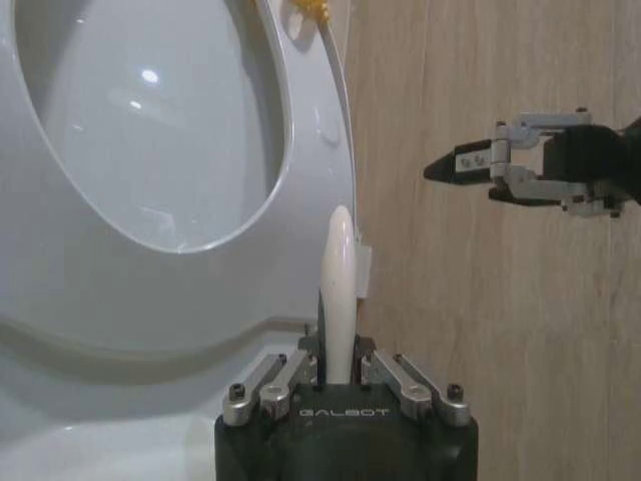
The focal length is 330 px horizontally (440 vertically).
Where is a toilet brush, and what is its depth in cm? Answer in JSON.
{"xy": [338, 291], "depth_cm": 16.8}
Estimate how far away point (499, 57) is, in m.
0.605
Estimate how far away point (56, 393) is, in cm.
21.8
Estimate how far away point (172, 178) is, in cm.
28.7
